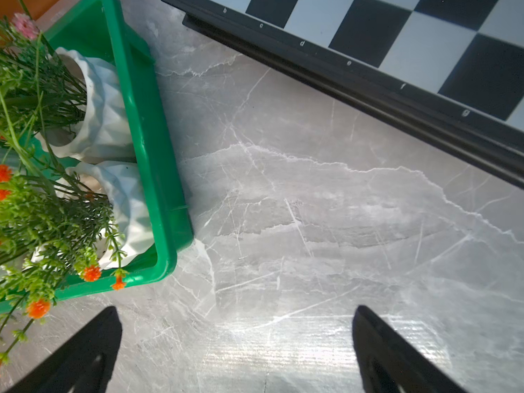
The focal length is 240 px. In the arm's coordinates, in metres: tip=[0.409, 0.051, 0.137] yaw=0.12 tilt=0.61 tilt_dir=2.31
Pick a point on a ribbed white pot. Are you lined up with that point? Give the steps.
Ribbed white pot: at (101, 142)
Where the gripper would land, going straight down: (288, 249)
Error right in the picture ≈ -0.149 m
Error up in the picture ≈ 0.087 m
Picture right, in the arm's axes = (cos(yaw), sin(yaw)) = (cos(0.12), sin(0.12)) = (0.993, 0.120)
Picture up, in the arm's axes = (-sin(yaw), cos(yaw)) = (-0.120, 0.993)
Move = error right × picture right + error up × picture up = -0.149 × (0.993, 0.120) + 0.087 × (-0.120, 0.993) = (-0.158, 0.069) m
Goal = tip + move = (0.409, 0.051) + (-0.158, 0.069) = (0.251, 0.120) m
Length of the move = √((-0.158)² + 0.069²) = 0.172 m
Lined up (within 0.02 m)? 0.172 ≥ 0.02, so no
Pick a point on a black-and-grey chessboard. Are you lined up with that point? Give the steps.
Black-and-grey chessboard: at (476, 43)
Where the gripper would land, going straight down: (288, 249)
Error right in the picture ≈ 0.112 m
Error up in the picture ≈ 0.127 m
Picture right, in the arm's axes = (cos(yaw), sin(yaw)) = (cos(0.12), sin(0.12)) = (0.993, 0.120)
Picture up, in the arm's axes = (-sin(yaw), cos(yaw)) = (-0.120, 0.993)
Move = error right × picture right + error up × picture up = 0.112 × (0.993, 0.120) + 0.127 × (-0.120, 0.993) = (0.096, 0.140) m
Goal = tip + move = (0.409, 0.051) + (0.096, 0.140) = (0.505, 0.191) m
Length of the move = √(0.096² + 0.140²) = 0.170 m
Lined up (within 0.02 m)? 0.170 ≥ 0.02, so no
